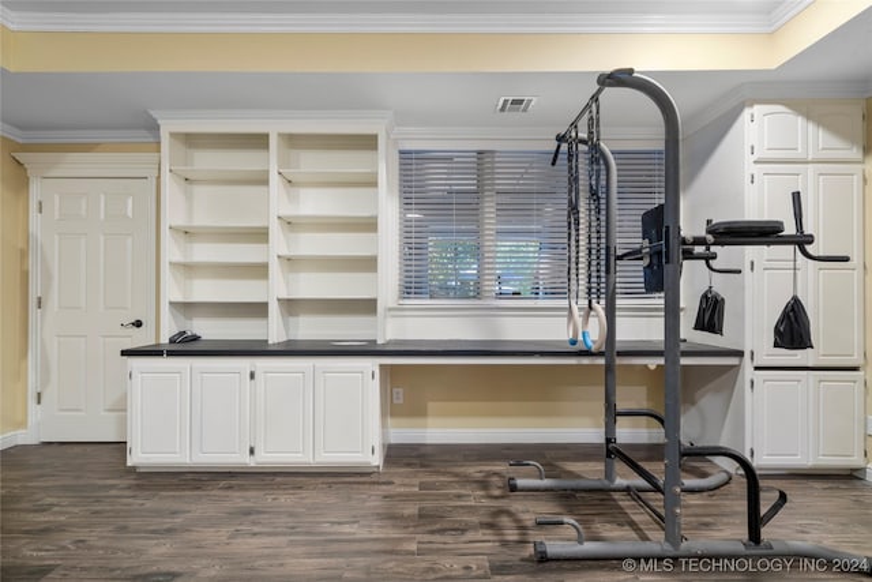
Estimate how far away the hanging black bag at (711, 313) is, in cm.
279.5
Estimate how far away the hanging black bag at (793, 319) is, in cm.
250.8
